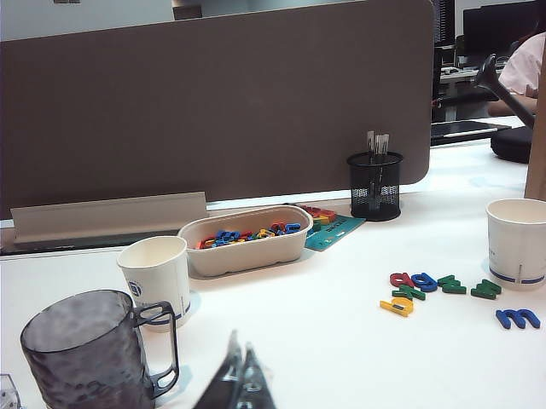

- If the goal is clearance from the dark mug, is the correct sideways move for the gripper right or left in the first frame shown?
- Right.
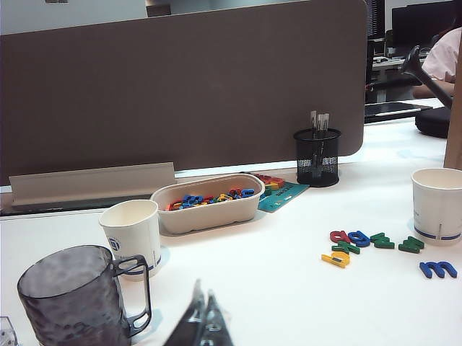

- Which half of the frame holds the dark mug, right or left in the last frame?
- Left.
